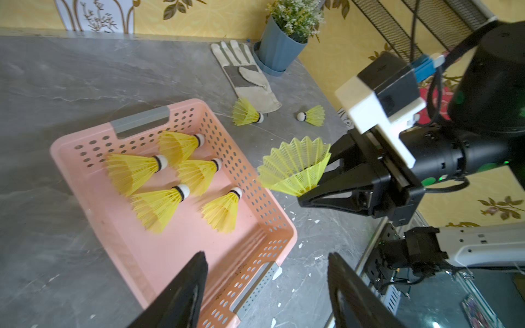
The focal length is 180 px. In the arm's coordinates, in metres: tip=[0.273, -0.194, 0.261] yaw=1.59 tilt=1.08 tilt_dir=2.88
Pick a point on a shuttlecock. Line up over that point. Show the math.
Shuttlecock: at (290, 170)
Where the gripper would land: (188, 272)
Gap right in the picture ≈ 0.050 m
Gap up in the picture ≈ 0.080 m
Picture right, in the arm's axes = (cos(yaw), sin(yaw)) = (cos(1.59), sin(1.59)) = (-0.019, 1.000)
Picture up, in the arm's axes = (-sin(yaw), cos(yaw)) = (-1.000, -0.019)
Move = gap right × picture right + gap up × picture up = 0.050 × (-0.019, 1.000) + 0.080 × (-1.000, -0.019) = (-0.081, 0.048) m
Target = tip + move = (0.273, -0.194) + (-0.081, 0.048) = (0.192, -0.146) m
Length of the move = √((-0.081)² + 0.048²) = 0.094 m
Lined up before the move (within 0.02 m)? 0.094 ≥ 0.02, so no
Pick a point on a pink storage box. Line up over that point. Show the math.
Pink storage box: at (245, 255)
Where the gripper would land: (188, 272)
Gap right in the picture ≈ 0.095 m
Gap up in the picture ≈ 0.026 m
Picture right, in the arm's axes = (cos(yaw), sin(yaw)) = (cos(1.59), sin(1.59)) = (-0.019, 1.000)
Picture up, in the arm's axes = (-sin(yaw), cos(yaw)) = (-1.000, -0.019)
Move = gap right × picture right + gap up × picture up = 0.095 × (-0.019, 1.000) + 0.026 × (-1.000, -0.019) = (-0.028, 0.095) m
Target = tip + move = (0.273, -0.194) + (-0.028, 0.095) = (0.245, -0.099) m
Length of the move = √((-0.028)² + 0.095²) = 0.099 m
Lined up before the move (within 0.02 m)? 0.099 ≥ 0.02, so no
